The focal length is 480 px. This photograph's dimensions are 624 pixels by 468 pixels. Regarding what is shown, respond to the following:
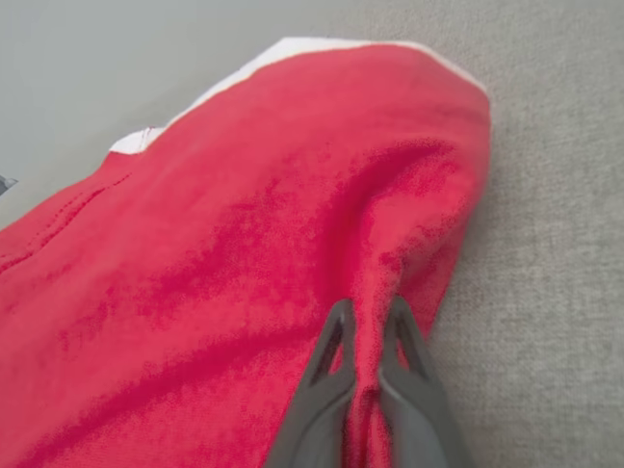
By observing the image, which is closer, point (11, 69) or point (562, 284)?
point (562, 284)

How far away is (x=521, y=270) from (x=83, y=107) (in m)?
0.872

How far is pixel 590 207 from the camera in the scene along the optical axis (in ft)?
0.396

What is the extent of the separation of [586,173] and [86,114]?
0.883m

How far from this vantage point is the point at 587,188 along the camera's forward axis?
0.125m

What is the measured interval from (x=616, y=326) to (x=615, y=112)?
0.225 feet

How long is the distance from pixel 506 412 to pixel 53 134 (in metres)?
0.977

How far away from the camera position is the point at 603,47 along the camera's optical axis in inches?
5.92

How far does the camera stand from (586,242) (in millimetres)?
116

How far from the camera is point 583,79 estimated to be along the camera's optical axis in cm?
14.8

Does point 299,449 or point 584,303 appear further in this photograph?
point 584,303

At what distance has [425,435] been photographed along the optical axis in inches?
2.56

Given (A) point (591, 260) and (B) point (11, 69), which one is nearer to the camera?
(A) point (591, 260)

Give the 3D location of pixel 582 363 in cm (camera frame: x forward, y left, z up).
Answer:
(10.1, -6.1, -2.9)

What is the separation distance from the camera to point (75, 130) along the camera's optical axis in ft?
2.928

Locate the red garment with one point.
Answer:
[180, 290]

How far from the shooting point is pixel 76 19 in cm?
72.1

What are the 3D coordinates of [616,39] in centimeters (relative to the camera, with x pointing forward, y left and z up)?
(14.9, -9.9, 6.4)
